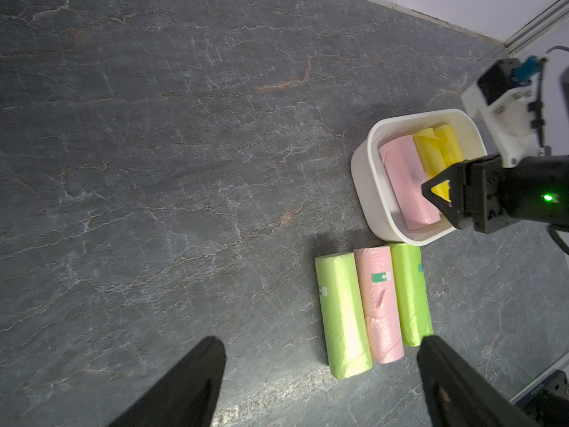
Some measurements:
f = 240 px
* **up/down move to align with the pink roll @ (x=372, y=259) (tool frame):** 4 in down.
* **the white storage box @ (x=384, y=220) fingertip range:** 10 in.
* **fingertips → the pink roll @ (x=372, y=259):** 9 in.
